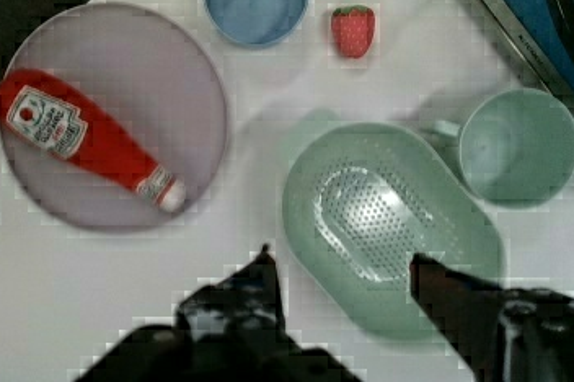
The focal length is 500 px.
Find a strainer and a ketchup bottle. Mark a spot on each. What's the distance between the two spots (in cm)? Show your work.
Strainer: at (387, 227), depth ≈ 54.0 cm
Ketchup bottle: at (85, 137), depth ≈ 50.5 cm
Difference in the image plane ≈ 32.5 cm
Depth difference = 54.0 - 50.5 = 3.5 cm
Straight-line distance = √(difference in the image plane² + depth difference²) = √(32.5² + 3.5²) = 32.7 cm
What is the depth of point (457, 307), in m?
0.150
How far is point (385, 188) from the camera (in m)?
0.539
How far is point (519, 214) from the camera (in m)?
0.578
